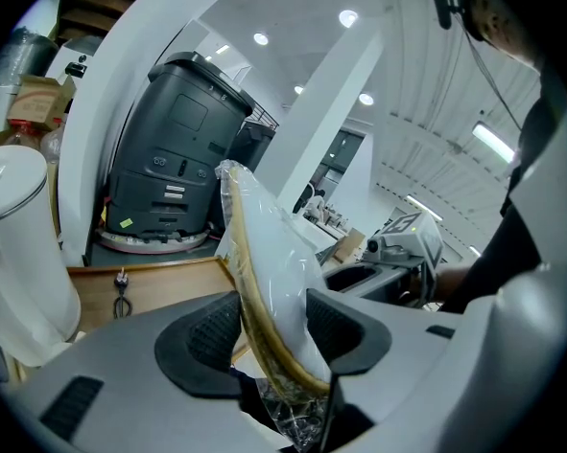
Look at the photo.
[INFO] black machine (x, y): (176, 165)
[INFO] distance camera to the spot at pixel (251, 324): 86 mm
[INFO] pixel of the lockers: no lockers visible
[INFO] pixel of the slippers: (266, 260)
